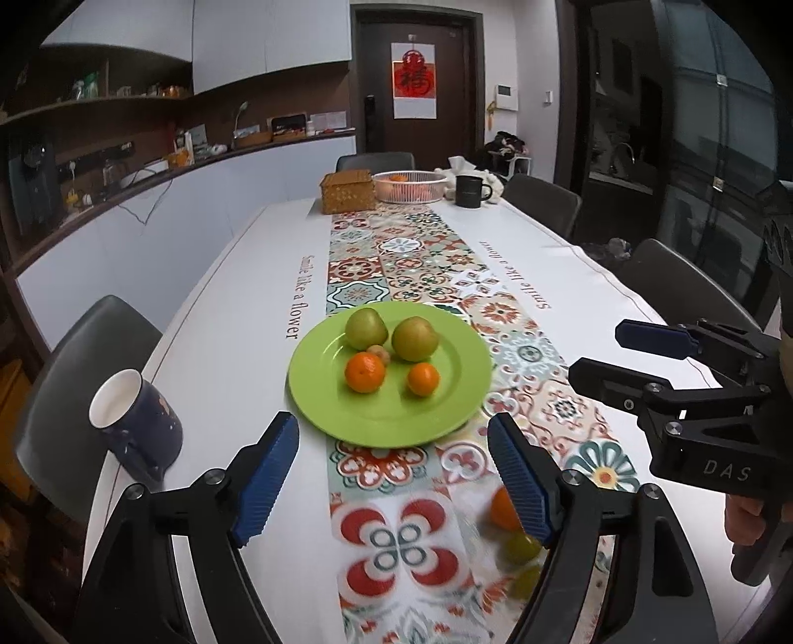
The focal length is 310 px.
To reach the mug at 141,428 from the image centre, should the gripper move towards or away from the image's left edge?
towards
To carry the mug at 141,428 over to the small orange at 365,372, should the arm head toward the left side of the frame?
no
